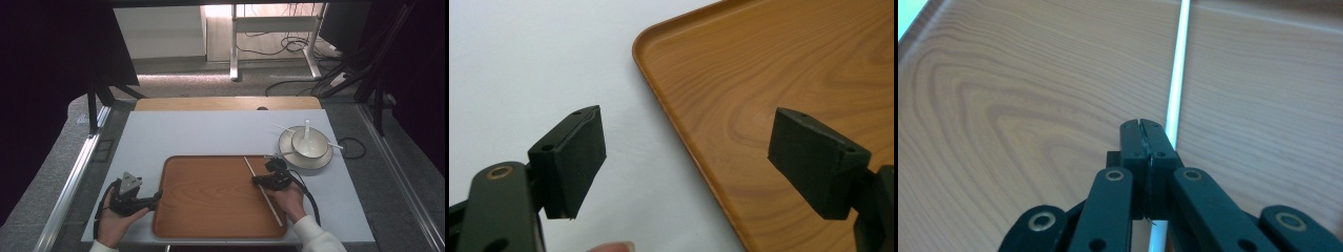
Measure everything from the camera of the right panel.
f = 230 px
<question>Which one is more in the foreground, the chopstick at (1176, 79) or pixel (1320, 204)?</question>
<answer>pixel (1320, 204)</answer>
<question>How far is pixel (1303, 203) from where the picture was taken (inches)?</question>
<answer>roughly 3.3 in</answer>
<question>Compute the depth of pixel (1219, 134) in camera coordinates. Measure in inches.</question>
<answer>roughly 4.0 in</answer>
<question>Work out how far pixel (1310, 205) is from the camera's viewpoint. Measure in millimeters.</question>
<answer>roughly 83 mm</answer>
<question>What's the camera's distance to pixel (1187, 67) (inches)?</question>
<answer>roughly 4.6 in</answer>
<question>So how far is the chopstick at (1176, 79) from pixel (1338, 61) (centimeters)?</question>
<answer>roughly 6.5 cm</answer>
